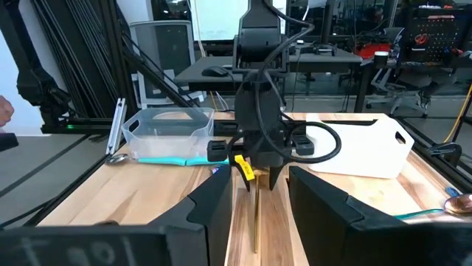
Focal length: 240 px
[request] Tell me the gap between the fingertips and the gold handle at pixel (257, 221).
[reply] 29.3 centimeters
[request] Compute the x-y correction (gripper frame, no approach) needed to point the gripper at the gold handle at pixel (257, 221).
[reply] 1.5 centimeters to the right / 20.7 centimeters down
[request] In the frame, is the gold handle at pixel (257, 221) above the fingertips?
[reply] no
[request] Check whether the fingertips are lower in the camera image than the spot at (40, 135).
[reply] yes
